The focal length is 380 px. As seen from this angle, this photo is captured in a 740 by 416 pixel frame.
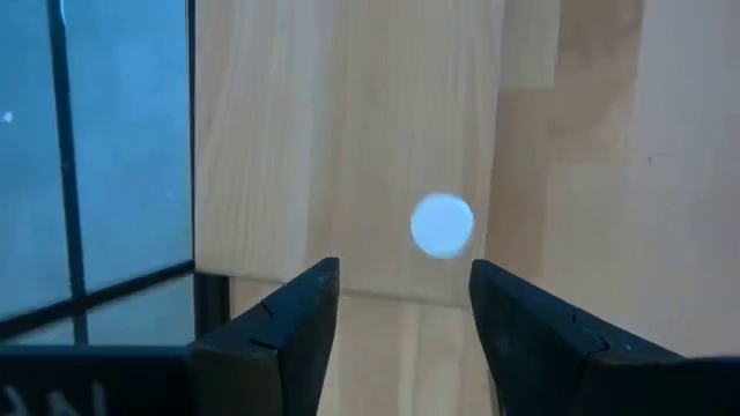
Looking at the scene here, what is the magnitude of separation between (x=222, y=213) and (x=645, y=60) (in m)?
0.299

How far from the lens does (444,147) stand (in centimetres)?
22.6

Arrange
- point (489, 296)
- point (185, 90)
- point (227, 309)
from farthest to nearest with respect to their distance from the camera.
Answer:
point (185, 90)
point (227, 309)
point (489, 296)

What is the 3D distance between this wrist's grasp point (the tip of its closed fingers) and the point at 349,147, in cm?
14.5

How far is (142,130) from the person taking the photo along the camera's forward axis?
1.236 meters

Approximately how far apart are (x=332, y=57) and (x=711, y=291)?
0.288m

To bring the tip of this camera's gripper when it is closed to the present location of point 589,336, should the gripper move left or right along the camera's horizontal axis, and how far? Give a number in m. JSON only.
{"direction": "right", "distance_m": 0.026}

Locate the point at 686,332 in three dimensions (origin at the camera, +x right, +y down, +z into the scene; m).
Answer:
(0.209, 0.081, 0.247)

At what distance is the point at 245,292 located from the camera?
312 millimetres

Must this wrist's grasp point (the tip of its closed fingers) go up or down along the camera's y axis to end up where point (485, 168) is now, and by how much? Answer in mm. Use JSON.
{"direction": "up", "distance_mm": 44}

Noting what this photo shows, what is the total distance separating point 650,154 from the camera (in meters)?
0.243

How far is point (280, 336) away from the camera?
0.202ft

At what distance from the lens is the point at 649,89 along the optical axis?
0.240 meters

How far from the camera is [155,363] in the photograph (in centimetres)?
3.5

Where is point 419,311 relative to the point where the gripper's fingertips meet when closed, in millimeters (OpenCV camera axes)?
(26, 58, 178)

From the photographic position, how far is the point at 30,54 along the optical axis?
1.342m

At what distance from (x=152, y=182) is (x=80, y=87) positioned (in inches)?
17.47

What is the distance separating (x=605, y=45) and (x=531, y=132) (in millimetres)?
71

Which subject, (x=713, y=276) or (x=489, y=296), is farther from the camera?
(x=713, y=276)

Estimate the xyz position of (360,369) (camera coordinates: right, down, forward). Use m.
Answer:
(-0.010, 0.129, 0.303)

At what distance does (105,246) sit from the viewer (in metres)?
1.314

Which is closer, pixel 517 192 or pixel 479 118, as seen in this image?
pixel 479 118

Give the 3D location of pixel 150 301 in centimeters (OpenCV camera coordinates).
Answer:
(-75.6, 30.8, 126.7)

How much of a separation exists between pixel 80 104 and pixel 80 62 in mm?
142

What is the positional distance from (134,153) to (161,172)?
0.128 m

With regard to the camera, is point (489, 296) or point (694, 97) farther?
point (694, 97)

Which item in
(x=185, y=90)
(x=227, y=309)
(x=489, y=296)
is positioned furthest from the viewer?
(x=185, y=90)
